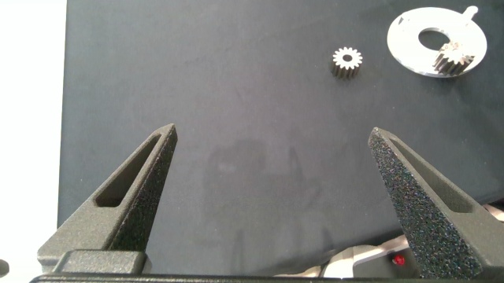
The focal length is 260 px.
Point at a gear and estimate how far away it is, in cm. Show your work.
Pixel: (347, 61)
Edges: (344, 77), (349, 48)
Size in pixels = √((349 - 344)² + (77 - 48)²) = 29 px
Physical size ≈ 4.5 cm
Depth = focal length × physical size / size in pixels = 260 × 4.5 / 29 = 40.3 cm
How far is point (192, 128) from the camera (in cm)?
38.5
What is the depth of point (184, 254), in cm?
31.4
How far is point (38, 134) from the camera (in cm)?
40.9
